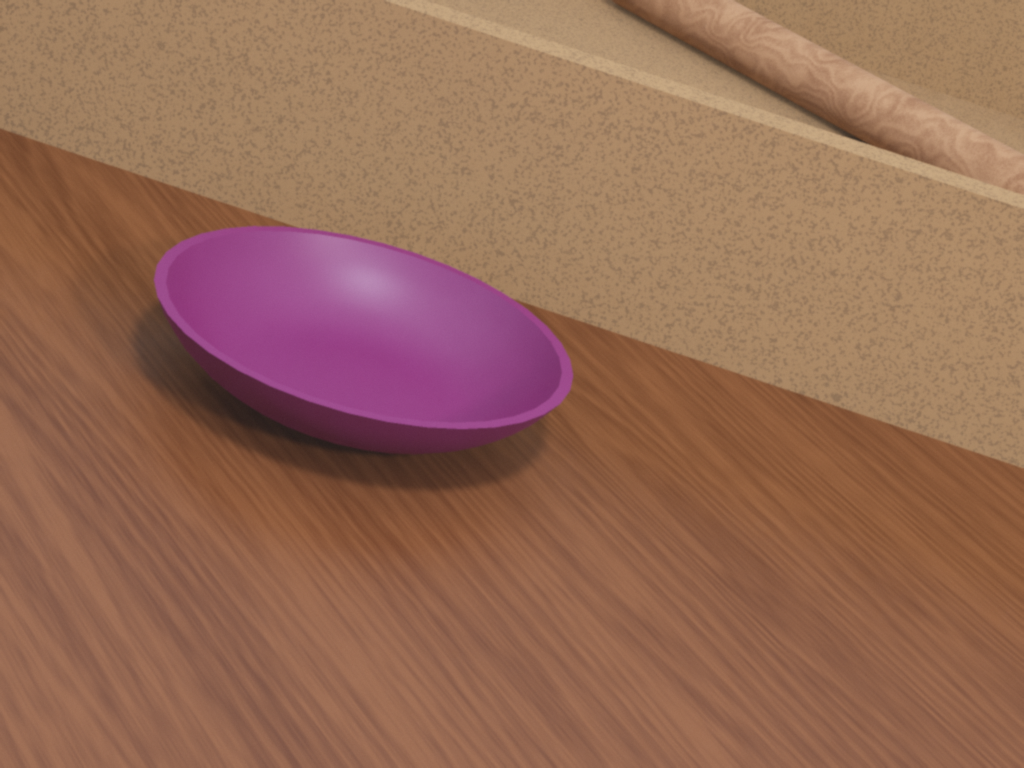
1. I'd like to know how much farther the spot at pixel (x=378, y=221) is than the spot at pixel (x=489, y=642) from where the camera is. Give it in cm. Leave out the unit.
17.8
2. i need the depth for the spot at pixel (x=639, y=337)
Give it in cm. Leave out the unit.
68.3
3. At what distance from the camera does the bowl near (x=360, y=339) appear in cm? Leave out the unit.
61.9
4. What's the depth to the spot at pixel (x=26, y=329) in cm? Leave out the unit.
57.9
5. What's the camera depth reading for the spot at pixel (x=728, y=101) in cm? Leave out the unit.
66.3
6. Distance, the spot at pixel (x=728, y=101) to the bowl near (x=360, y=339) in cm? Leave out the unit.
13.2
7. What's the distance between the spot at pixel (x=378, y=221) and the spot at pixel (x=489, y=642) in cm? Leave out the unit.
21.0
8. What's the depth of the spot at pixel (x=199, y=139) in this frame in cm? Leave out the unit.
68.4
